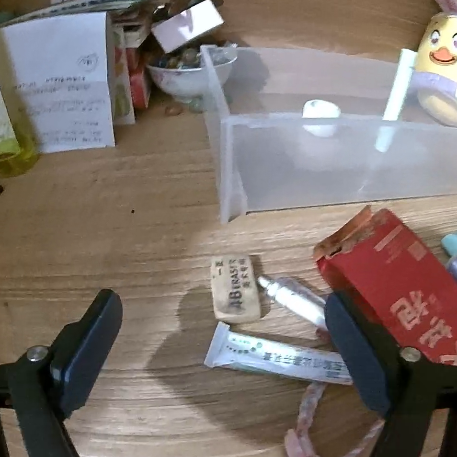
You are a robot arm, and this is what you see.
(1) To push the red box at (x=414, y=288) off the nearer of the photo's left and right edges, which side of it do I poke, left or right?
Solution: Left.
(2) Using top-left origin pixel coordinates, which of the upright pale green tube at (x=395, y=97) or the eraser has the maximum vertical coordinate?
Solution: The eraser.
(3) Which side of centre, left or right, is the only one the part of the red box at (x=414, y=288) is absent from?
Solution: Left.
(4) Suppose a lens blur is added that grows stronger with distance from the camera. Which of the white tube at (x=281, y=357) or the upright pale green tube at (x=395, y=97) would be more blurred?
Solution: The upright pale green tube.
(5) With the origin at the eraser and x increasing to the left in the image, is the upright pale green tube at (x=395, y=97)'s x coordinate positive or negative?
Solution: Negative.
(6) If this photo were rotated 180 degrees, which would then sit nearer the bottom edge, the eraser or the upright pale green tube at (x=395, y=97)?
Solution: The upright pale green tube.
